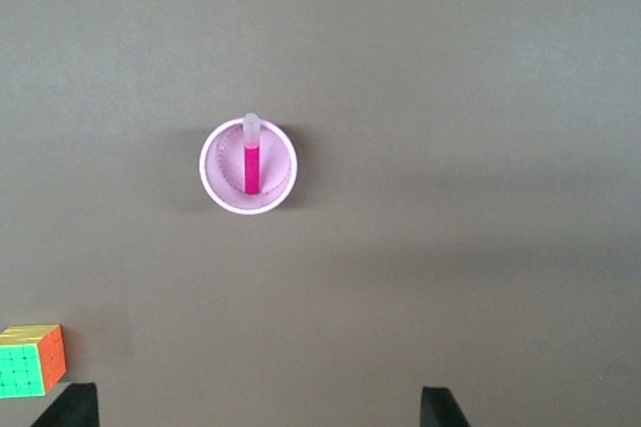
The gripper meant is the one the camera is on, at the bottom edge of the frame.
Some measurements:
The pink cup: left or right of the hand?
left
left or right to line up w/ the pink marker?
left
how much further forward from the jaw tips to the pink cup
0.431 m
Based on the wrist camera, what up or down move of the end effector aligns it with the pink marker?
0.113 m up
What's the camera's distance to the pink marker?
0.482 m
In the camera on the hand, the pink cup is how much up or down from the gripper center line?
0.073 m up
